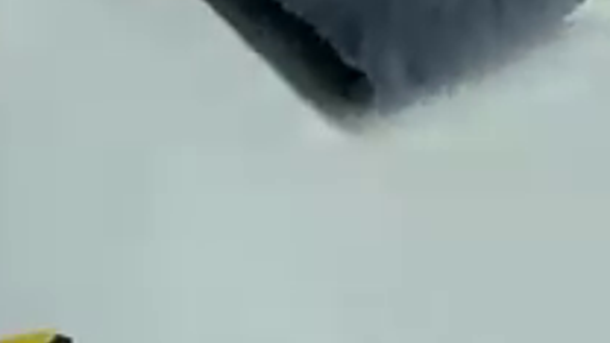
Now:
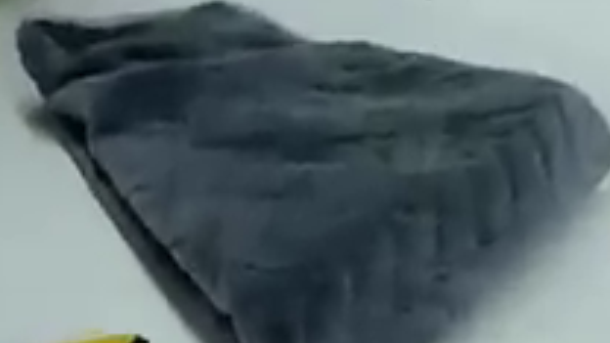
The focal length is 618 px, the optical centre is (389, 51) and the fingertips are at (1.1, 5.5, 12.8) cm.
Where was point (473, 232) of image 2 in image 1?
out of view
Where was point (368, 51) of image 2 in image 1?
out of view
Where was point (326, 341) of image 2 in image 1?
[382, 37]
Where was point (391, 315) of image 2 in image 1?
[428, 36]
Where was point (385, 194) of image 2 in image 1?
out of view
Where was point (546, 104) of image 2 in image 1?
out of view
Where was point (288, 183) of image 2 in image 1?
out of view
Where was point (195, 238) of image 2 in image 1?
out of view
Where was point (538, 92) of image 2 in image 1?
out of view
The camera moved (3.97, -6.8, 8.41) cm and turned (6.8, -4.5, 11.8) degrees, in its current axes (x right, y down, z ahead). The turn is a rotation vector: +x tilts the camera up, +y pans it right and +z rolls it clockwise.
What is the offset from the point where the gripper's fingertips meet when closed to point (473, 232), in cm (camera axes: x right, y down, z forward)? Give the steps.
Match in image 1: out of view, so can't triangulate
Depth by eye ~ 22.2 cm
Right of the camera ~ 3.1 cm
Down from the camera ~ 6.8 cm
From the fingertips = (right, down, depth) - fingertips = (3.1, 6.8, 22.2) - (1.1, 5.5, 12.8) = (2.0, 1.3, 9.4) cm
Between the fingers? no
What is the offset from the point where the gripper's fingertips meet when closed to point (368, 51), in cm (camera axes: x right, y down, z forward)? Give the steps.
Match in image 1: out of view, so can't triangulate
Depth by eye ~ 34.3 cm
Right of the camera = (x - centre x) * depth / focal length = (368 - 389) * 34.3 / 618 = -1.2 cm
Down from the camera = (y - centre y) * depth / focal length = (51 - 51) * 34.3 / 618 = 0.0 cm
From the fingertips = (right, down, depth) - fingertips = (-1.2, 0.0, 34.3) - (1.1, 5.5, 12.8) = (-2.3, -5.5, 21.5) cm
Between the fingers? no
